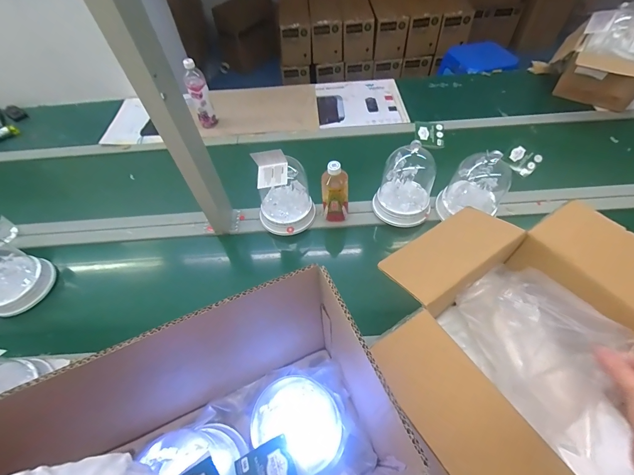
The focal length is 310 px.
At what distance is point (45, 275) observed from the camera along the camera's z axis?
2.530ft

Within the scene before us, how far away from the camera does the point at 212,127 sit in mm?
1143

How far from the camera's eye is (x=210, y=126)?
3.724 ft

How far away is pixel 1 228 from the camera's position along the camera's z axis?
0.851 meters

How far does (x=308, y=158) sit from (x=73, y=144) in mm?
838

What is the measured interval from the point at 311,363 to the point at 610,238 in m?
0.569

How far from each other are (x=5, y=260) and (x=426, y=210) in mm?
1061

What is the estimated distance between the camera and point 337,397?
1.748 feet

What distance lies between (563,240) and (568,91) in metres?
0.898

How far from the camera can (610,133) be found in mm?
1035

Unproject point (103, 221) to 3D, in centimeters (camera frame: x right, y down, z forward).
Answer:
(-60.8, -4.4, 88.6)

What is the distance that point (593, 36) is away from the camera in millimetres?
1140

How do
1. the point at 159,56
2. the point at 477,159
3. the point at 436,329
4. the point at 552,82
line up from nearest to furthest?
1. the point at 436,329
2. the point at 159,56
3. the point at 477,159
4. the point at 552,82

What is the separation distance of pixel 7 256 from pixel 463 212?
1.077 meters

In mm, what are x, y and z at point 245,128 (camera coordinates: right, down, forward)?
(-295, -450, 1280)

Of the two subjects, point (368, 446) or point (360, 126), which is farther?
point (360, 126)

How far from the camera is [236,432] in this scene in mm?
550

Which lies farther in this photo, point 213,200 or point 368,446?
point 213,200

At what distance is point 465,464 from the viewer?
0.371 meters

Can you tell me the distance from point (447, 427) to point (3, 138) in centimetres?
169.9

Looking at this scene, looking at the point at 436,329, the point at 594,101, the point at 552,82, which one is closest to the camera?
the point at 436,329

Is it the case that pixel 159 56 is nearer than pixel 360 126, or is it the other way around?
pixel 159 56

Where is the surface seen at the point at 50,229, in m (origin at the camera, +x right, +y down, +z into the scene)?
(-0.755, -0.023, 0.882)
